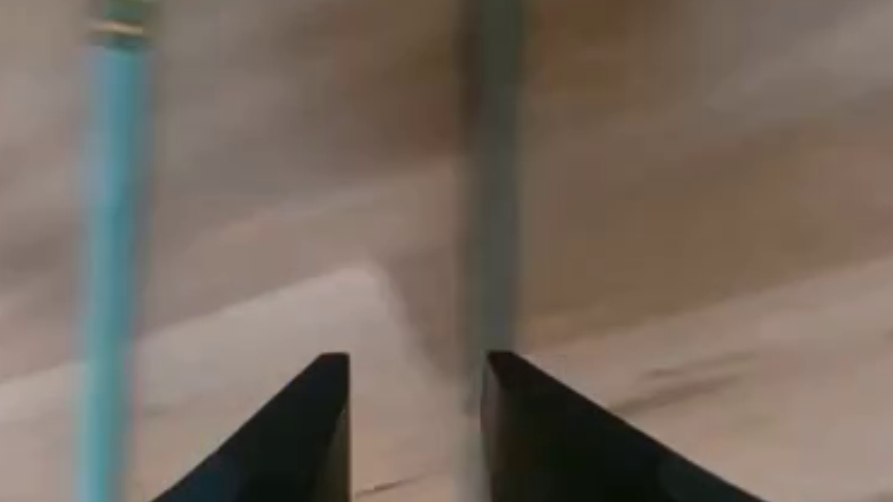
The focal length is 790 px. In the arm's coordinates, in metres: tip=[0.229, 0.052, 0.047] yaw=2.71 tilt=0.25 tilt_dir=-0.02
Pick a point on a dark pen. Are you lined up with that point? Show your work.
Dark pen: pixel (493, 177)
Going straight down, the gripper lands at: (468, 220)
Gap right in the image ≈ 0.004 m
Gap up in the image ≈ 0.010 m
Image right, in the arm's axes = (cos(yaw), sin(yaw)) = (cos(2.71), sin(2.71)) = (-0.908, 0.418)
Image up, in the arm's axes = (-sin(yaw), cos(yaw)) = (-0.418, -0.908)
Move = gap right × image right + gap up × image up = 0.004 × (-0.908, 0.418) + 0.010 × (-0.418, -0.908) = (-0.008, -0.007) m
Goal = tip + move = (0.229, 0.052) + (-0.008, -0.007) = (0.221, 0.045) m
Distance to move = √((-0.008)² + (-0.007)²) = 0.011 m
Lined up (within 0.02 m)? 0.011 < 0.02, so yes
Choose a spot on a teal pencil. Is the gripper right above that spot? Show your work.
Teal pencil: pixel (117, 199)
Going straight down, the gripper lands at: (468, 220)
Gap right in the image ≈ -0.077 m
Gap up in the image ≈ -0.001 m
Image right, in the arm's axes = (cos(yaw), sin(yaw)) = (cos(2.71), sin(2.71)) = (-0.908, 0.418)
Image up, in the arm's axes = (-sin(yaw), cos(yaw)) = (-0.418, -0.908)
Move = gap right × image right + gap up × image up = -0.077 × (-0.908, 0.418) + (-0.001) × (-0.418, -0.908) = (0.070, -0.031) m
Goal = tip + move = (0.229, 0.052) + (0.070, -0.031) = (0.299, 0.021) m
Distance to move = √(0.070² + (-0.031)²) = 0.077 m
Lined up (within 0.02 m)? 0.077 ≥ 0.02, so no
